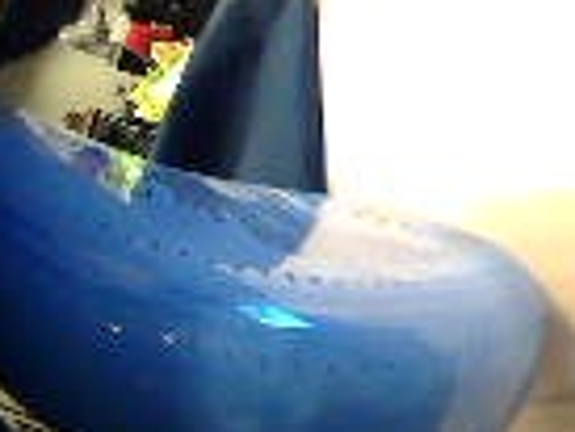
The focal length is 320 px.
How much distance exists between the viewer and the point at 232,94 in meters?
0.248

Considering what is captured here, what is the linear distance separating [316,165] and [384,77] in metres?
0.057

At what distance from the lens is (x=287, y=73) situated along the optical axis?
0.191m

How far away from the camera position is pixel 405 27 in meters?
0.124

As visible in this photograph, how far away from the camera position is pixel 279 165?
7.22 inches

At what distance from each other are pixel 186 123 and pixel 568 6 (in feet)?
0.827

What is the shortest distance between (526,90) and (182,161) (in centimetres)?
24.0

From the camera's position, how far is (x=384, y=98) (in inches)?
5.17

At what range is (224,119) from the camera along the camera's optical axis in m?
0.254

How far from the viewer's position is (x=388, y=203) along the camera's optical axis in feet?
0.412

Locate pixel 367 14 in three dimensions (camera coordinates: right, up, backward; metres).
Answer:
(0.040, 0.114, -0.153)

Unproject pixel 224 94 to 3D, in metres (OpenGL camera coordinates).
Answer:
(-0.054, 0.092, -0.247)

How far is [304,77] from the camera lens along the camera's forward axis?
0.181 metres

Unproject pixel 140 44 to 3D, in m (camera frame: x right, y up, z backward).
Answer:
(-0.278, 0.270, -0.505)

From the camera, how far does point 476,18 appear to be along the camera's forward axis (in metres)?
0.088

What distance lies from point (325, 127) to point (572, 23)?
131mm
